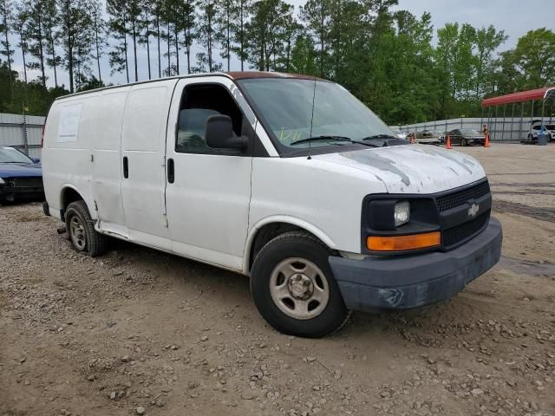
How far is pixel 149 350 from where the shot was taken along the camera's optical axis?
3510 millimetres

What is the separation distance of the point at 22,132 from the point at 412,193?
18.9 meters

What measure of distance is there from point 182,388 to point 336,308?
3.81ft

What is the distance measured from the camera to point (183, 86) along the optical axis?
4.30 m

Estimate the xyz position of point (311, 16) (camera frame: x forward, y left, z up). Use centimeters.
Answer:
(5203, -380, 2128)

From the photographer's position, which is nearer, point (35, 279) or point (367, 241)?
point (367, 241)

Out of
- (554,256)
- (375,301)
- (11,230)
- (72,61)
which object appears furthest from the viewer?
(72,61)

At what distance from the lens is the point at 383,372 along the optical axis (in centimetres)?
314

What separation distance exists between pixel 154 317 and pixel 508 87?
74451 mm

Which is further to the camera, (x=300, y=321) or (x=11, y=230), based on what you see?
(x=11, y=230)

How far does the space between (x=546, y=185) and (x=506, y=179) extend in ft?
4.67

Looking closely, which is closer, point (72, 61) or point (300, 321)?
point (300, 321)

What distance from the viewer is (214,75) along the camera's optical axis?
4074 millimetres

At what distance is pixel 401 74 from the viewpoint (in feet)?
192

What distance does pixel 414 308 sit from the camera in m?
3.09

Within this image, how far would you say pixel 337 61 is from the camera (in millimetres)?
52625

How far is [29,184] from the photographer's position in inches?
397

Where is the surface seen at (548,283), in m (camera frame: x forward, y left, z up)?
(4.65, -2.68, -0.75)

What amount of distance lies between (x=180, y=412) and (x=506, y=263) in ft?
13.5

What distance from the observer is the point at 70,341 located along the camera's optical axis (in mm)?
3676

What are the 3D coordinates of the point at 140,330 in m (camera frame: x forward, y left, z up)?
(3.84, 1.12, -1.00)

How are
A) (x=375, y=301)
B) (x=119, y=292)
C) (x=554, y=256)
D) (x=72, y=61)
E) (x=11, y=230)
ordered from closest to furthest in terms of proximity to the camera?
(x=375, y=301) → (x=119, y=292) → (x=554, y=256) → (x=11, y=230) → (x=72, y=61)

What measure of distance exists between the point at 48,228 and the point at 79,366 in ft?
16.4
